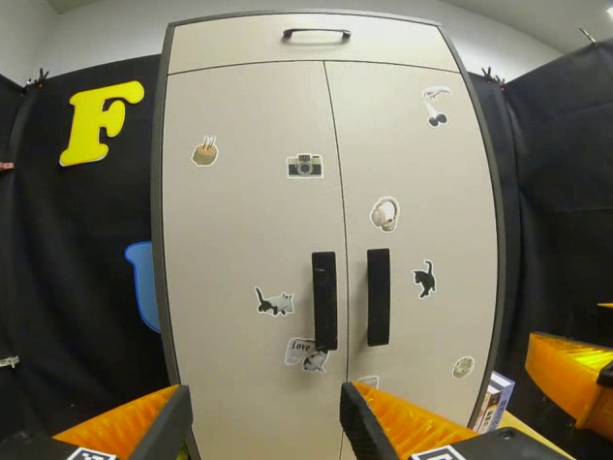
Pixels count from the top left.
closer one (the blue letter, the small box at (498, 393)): The small box
